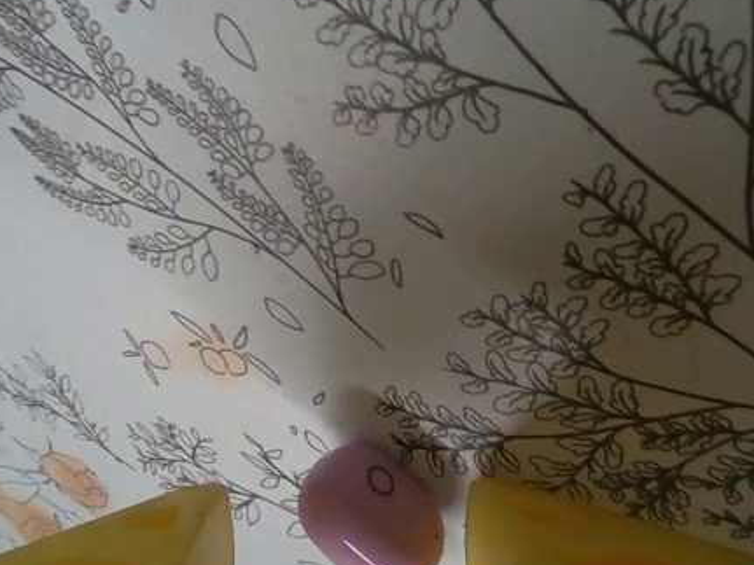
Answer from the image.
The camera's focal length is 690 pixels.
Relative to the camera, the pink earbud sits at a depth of 9.2 cm.
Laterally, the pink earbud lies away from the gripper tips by 0.3 cm to the right.
